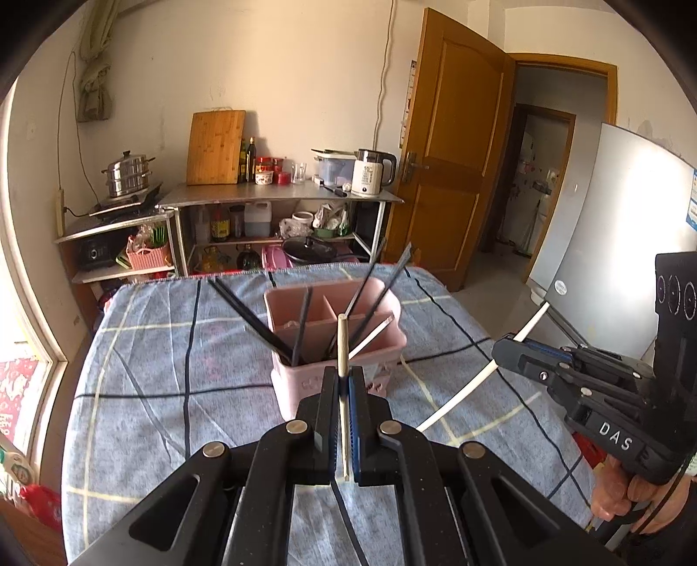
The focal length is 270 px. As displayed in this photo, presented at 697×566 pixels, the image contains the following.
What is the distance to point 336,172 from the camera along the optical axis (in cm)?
134.5

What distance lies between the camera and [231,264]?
1555 mm

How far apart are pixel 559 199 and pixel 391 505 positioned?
2.98m

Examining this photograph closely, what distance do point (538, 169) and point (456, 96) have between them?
103.27 inches

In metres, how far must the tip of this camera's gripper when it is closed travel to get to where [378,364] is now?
0.18

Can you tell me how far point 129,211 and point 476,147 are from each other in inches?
77.11

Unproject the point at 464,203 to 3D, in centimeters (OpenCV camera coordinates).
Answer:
(79.4, -67.6, 157.2)

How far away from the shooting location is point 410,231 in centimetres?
158.0

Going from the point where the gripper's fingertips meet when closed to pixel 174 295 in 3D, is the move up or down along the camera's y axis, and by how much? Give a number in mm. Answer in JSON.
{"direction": "up", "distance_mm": 54}

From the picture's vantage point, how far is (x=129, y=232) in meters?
1.00

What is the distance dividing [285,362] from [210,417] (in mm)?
142

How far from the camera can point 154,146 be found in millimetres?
1041

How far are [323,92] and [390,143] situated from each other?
0.57 meters

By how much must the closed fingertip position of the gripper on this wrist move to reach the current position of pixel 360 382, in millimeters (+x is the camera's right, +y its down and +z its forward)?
(7, -3, -22)

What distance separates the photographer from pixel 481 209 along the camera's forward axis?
164.8cm

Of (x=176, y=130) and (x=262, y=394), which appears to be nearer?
(x=262, y=394)

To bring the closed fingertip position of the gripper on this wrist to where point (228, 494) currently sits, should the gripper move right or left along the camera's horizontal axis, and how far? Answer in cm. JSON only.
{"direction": "left", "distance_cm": 3.3}

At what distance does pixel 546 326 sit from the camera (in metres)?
0.83

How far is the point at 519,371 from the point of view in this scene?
0.448ft

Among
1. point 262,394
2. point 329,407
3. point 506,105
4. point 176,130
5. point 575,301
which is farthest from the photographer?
point 506,105

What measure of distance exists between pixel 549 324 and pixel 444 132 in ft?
3.80

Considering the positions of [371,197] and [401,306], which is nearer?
[401,306]

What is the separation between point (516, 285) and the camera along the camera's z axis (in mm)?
2455

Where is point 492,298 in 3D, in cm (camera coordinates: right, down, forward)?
(131.3, -5.7, 212.5)

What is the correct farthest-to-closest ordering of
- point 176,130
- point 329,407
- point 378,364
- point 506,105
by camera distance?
point 506,105, point 176,130, point 378,364, point 329,407

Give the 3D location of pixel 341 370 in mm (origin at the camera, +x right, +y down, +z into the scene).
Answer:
(-1, 29, 117)

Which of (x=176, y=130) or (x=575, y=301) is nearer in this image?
(x=575, y=301)
